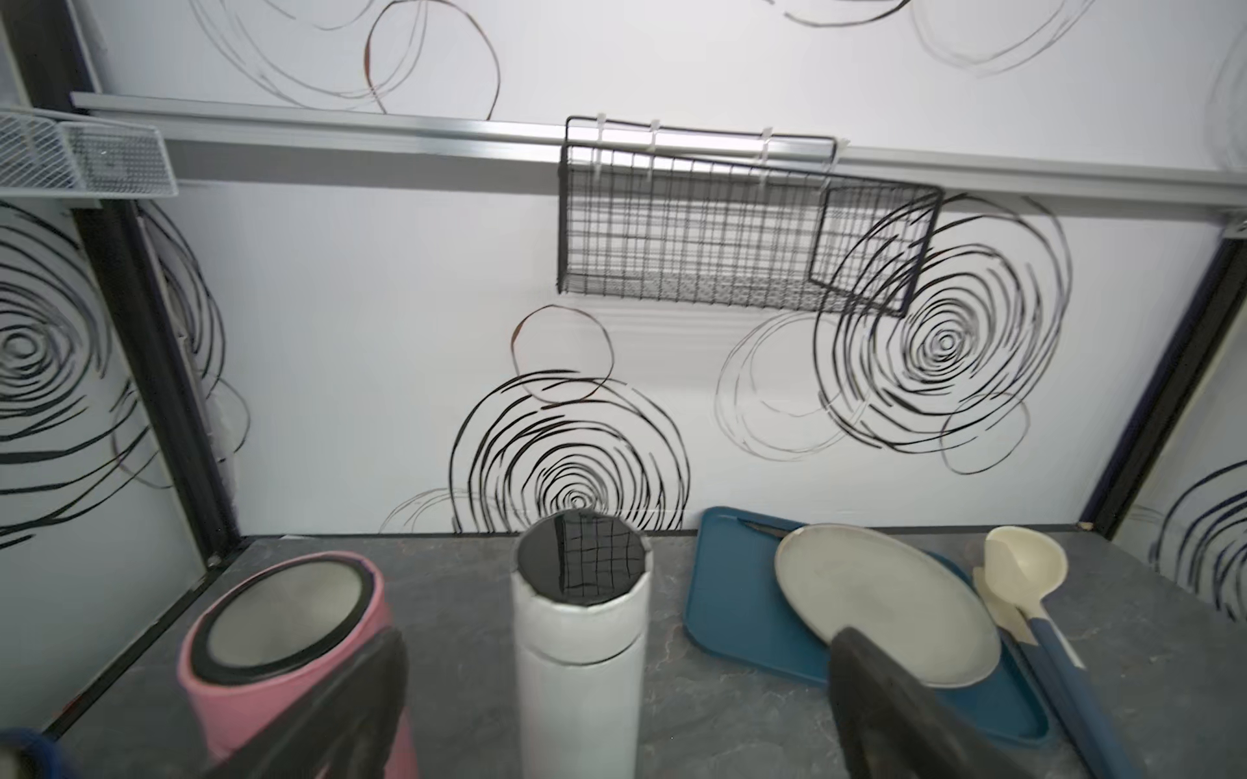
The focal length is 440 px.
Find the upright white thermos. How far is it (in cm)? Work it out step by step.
Location: (579, 680)
Edge pixels: (514, 644), (646, 644)
Apparent size = 646 - 514 = 132 px
Actual size ≈ 5.1 cm
Depth = focal length * actual size / apparent size = 440 * 5.1 / 132 = 17.0 cm
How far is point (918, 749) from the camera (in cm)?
6.5
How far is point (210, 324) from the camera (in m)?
0.483
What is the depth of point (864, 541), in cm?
52.9
